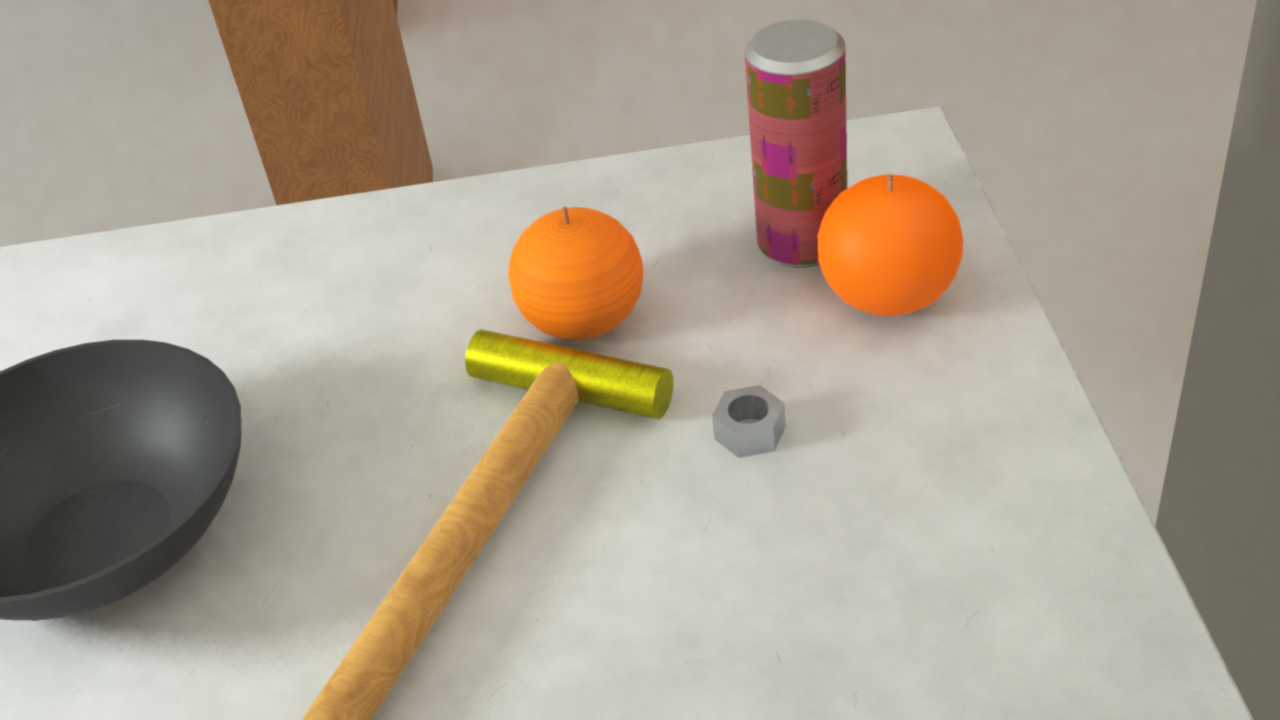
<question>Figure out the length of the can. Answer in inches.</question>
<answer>5.5 inches</answer>
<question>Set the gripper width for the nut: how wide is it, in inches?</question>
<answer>1.4 inches</answer>
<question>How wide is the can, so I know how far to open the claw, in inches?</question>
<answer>2.0 inches</answer>
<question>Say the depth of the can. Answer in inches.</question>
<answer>30.2 inches</answer>
